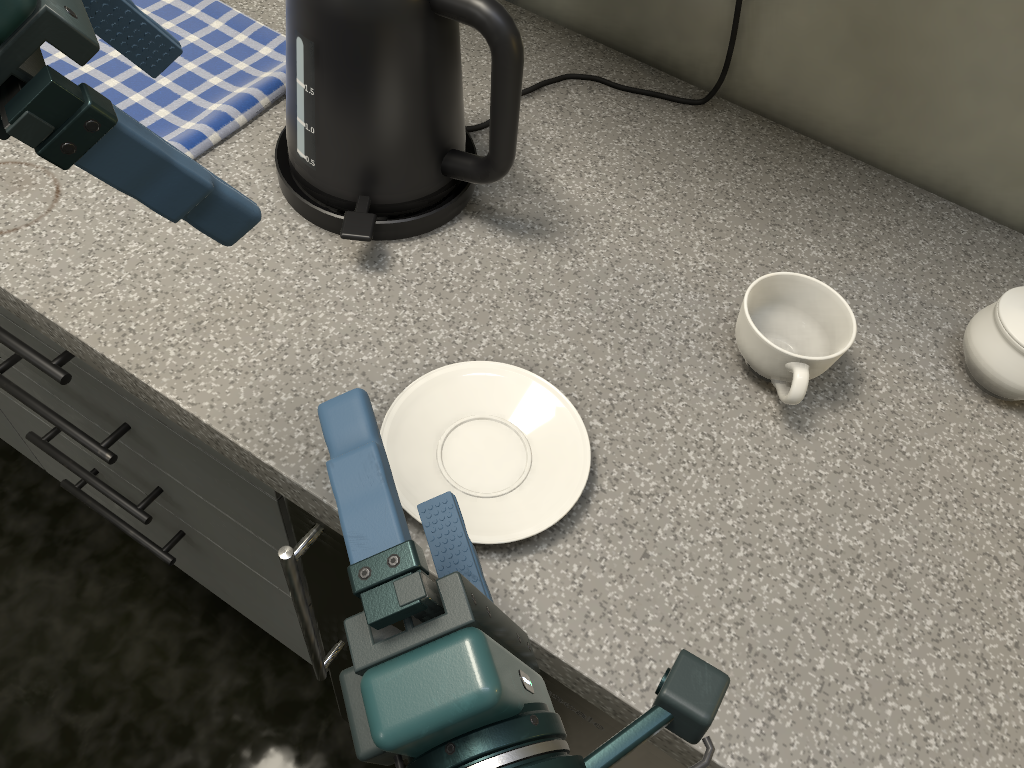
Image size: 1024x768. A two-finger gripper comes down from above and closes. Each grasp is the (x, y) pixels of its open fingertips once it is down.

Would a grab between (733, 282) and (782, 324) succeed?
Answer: Yes

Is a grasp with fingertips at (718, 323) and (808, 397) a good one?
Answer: Yes

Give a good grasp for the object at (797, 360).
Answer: [[721, 321], [808, 398]]

